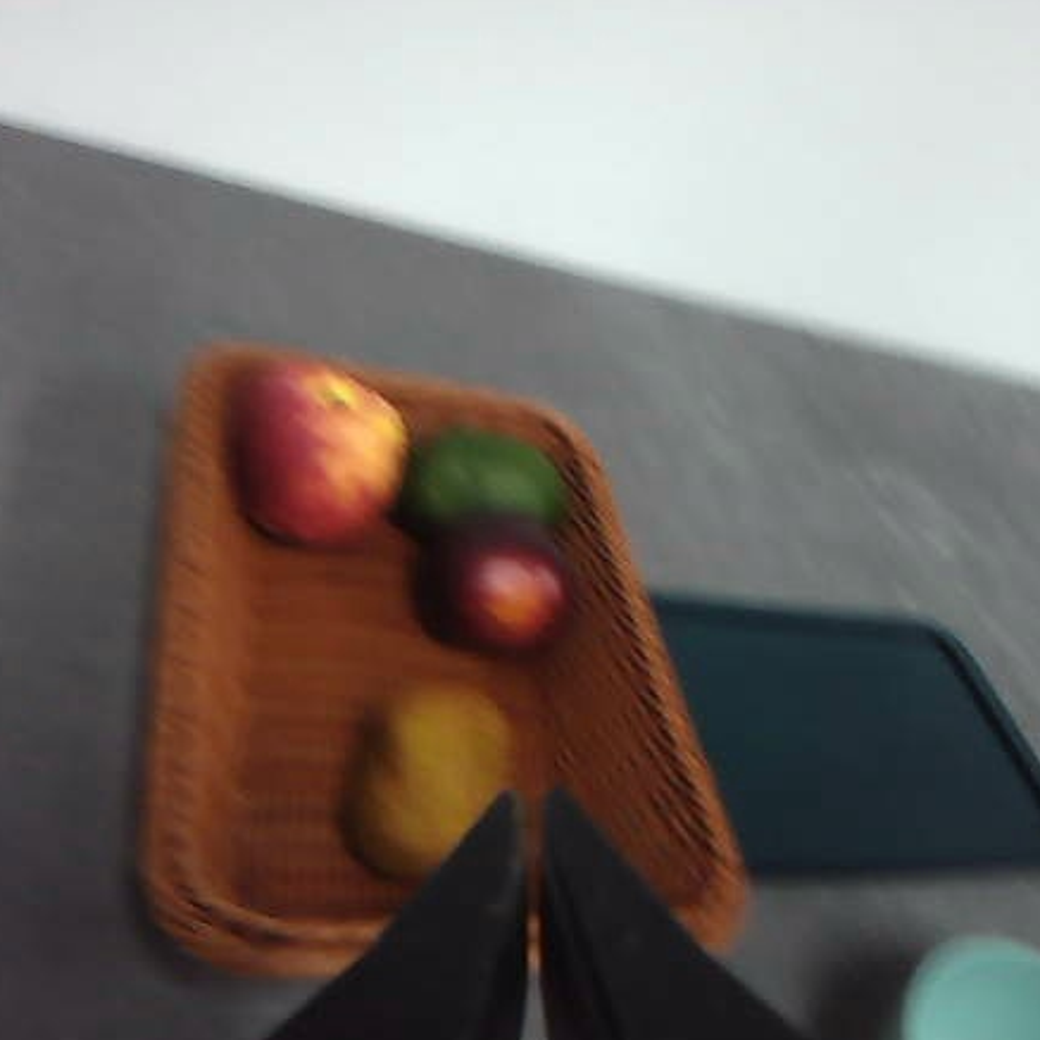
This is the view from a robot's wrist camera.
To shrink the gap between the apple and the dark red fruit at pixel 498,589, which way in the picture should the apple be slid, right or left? right
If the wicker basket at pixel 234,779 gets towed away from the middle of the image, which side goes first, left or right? left
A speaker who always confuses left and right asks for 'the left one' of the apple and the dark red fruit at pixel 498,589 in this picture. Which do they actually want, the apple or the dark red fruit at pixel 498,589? the dark red fruit
